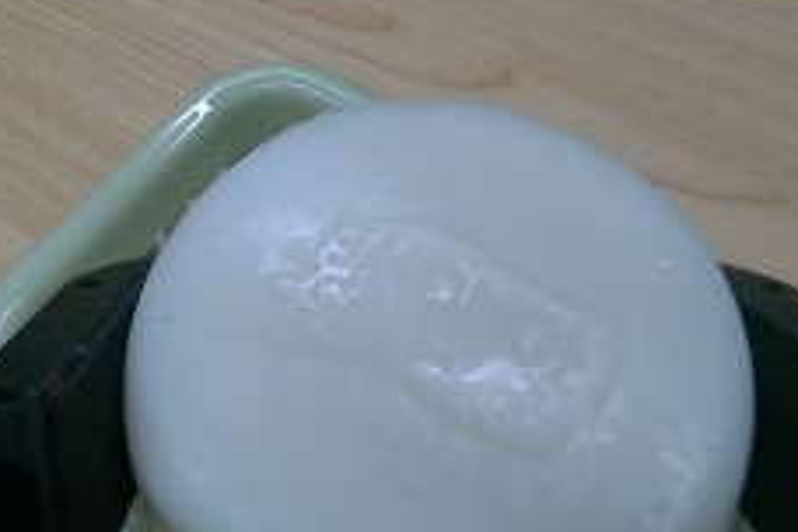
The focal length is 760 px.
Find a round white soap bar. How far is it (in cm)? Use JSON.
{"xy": [442, 383], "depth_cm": 7.2}
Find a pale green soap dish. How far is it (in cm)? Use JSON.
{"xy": [257, 99], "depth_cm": 14.2}
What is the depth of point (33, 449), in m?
0.066
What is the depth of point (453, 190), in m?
0.080
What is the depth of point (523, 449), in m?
0.070
